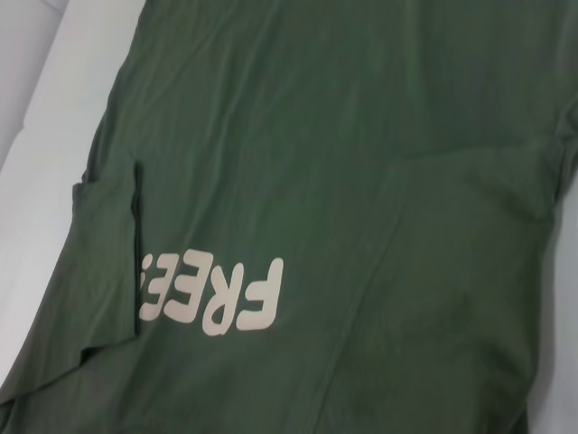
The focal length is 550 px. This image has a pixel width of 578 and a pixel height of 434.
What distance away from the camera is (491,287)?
243 millimetres

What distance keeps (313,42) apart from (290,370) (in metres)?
0.241

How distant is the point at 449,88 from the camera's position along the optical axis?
304mm

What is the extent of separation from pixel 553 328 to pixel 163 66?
0.471 meters

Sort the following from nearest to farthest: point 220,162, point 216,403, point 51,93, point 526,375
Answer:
point 526,375
point 216,403
point 220,162
point 51,93

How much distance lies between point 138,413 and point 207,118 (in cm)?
24.2

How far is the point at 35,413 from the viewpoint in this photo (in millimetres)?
485

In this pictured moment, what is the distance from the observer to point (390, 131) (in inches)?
12.68

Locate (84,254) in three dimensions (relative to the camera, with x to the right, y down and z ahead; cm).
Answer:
(-20.1, 3.4, 52.9)

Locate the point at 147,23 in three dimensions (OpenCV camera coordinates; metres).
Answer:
(-0.173, -0.233, 0.655)

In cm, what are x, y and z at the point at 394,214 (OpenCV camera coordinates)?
(5.5, -0.3, 29.8)

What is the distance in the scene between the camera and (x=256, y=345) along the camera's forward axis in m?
0.335

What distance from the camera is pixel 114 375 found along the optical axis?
424mm

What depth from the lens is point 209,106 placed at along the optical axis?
1.578ft

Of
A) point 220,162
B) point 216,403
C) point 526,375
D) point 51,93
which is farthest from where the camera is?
point 51,93

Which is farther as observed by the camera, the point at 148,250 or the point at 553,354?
the point at 148,250

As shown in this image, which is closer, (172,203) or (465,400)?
(465,400)

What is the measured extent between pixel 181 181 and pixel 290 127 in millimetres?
124

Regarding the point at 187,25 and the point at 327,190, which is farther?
the point at 187,25

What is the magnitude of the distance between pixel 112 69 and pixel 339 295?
0.508 m

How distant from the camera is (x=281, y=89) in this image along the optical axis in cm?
41.6

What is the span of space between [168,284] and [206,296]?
0.051 metres

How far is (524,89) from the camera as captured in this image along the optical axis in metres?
0.271
